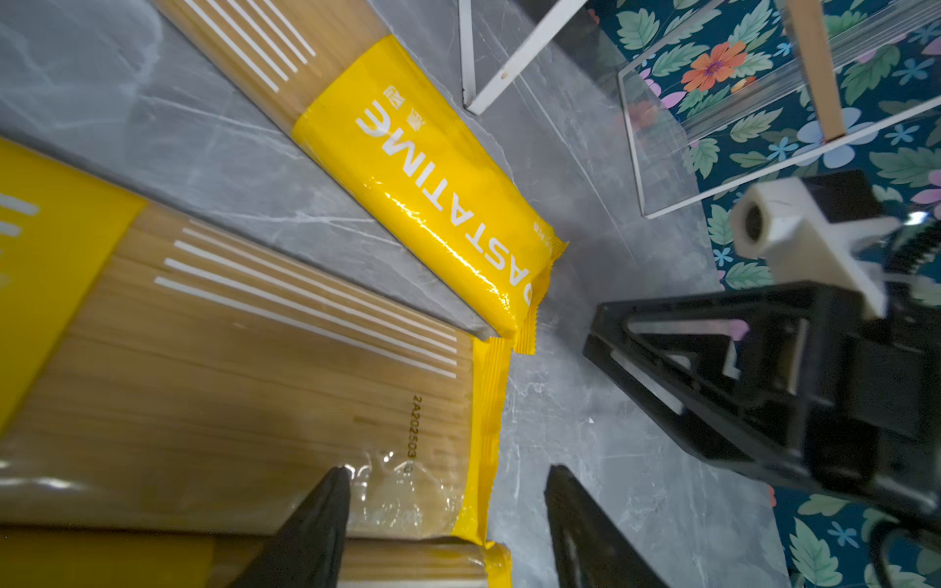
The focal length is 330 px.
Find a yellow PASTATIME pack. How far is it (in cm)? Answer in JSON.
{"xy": [380, 129], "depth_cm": 14.7}
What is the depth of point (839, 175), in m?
0.161
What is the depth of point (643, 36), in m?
0.505
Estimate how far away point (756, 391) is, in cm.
12.1
